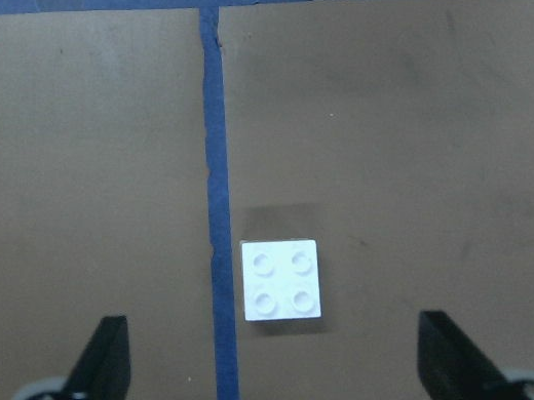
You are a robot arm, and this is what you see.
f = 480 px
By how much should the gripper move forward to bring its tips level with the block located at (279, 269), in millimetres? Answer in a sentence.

Depth-wise, along the approach, the block located at (279, 269) lies in front of the fingers by 43 millimetres.

